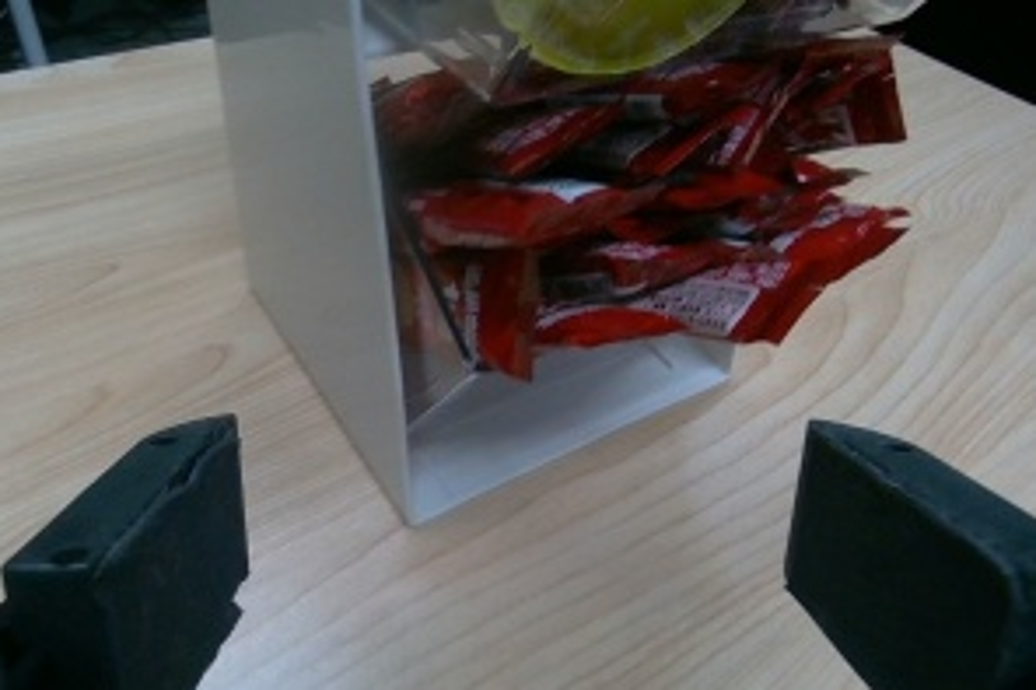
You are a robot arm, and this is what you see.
**What gripper opening do I need for the red sachet @ [474, 215] in m?**
0.012m

**length the red sachet @ [474, 215] please
(Unit: m)**
0.046m

